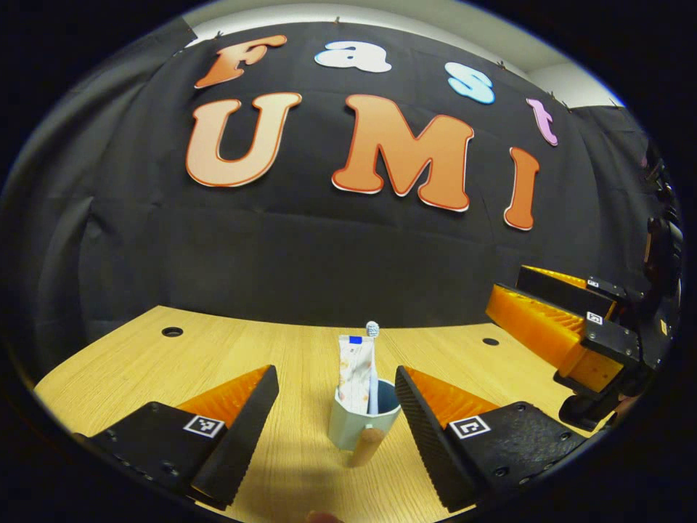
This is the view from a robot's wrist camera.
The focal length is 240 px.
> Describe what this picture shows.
A fisheye view past black and orange gripper jaws shows a cup holding a toothbrush and a tube on a wooden table, with a second gripper to the right and big letters on a black curtain behind.
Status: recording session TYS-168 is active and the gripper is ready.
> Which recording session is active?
Session TYS-168.
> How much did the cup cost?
Can't tell from the photo.
> How far does the camera sit from the toothpaste at column 355, row 372?
~23.2 centimeters
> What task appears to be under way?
A gripper seems to be handling a cup that holds toothbrushing items.
